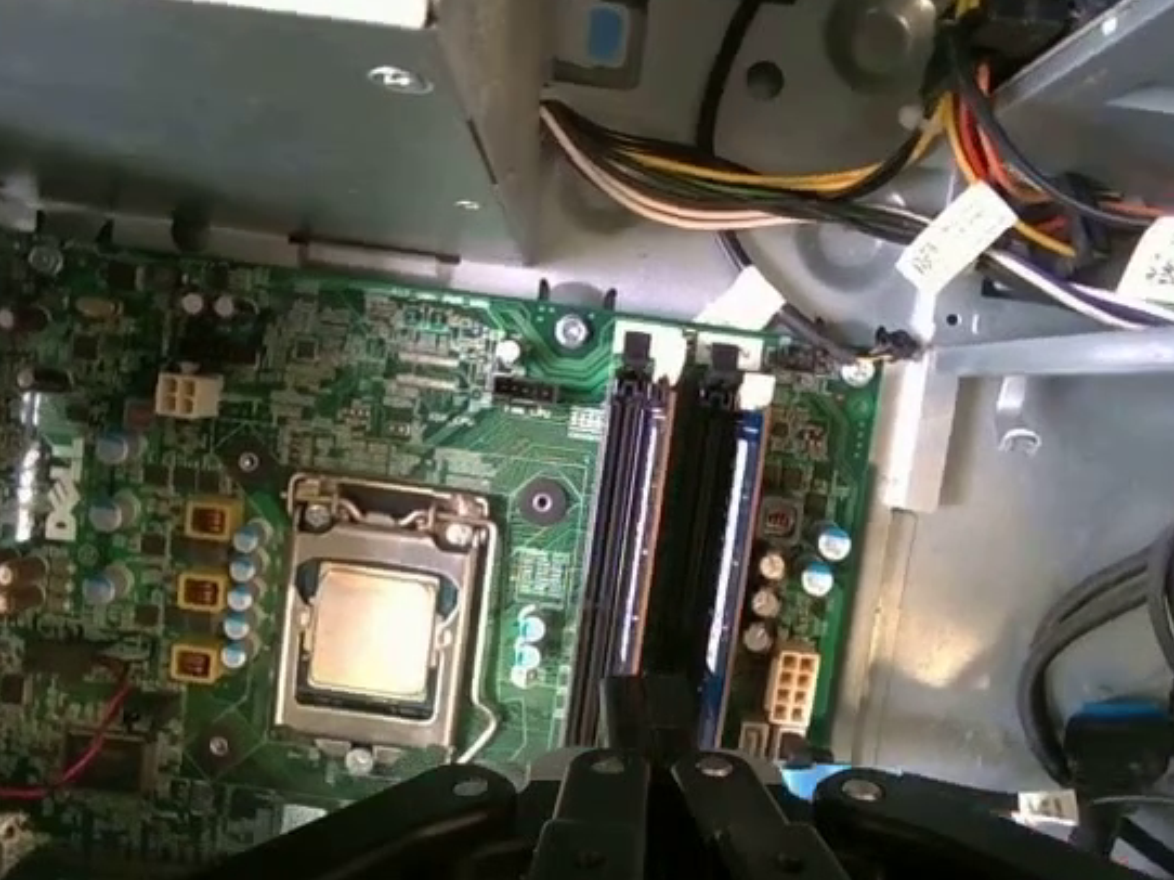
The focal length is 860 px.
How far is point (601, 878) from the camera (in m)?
0.085
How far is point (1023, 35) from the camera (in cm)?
15.2
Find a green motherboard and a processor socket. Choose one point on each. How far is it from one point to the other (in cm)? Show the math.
Green motherboard: at (137, 430), depth ≈ 21.3 cm
Processor socket: at (388, 610), depth ≈ 21.3 cm
Gap in the image plane ≈ 7.7 cm
Depth gap = 21.3 - 21.3 = 0.0 cm
Straight-line distance = sqrt(gap in the image plane^2 + depth gap^2) = sqrt(7.7^2 + 0.0^2) = 7.7 cm
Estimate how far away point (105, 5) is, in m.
0.075
